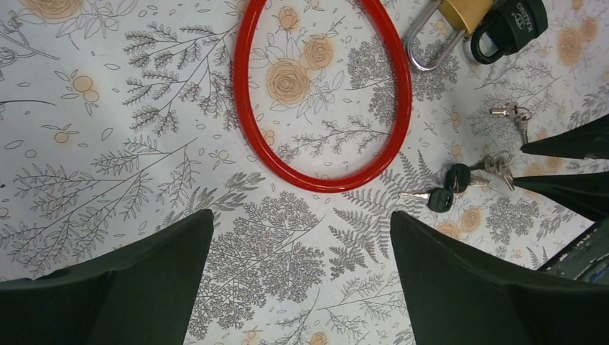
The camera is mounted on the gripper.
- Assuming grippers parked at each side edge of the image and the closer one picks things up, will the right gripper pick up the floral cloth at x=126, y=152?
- No.
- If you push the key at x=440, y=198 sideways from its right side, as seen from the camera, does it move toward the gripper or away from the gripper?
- Toward the gripper.
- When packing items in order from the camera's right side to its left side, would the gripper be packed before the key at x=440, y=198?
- No.
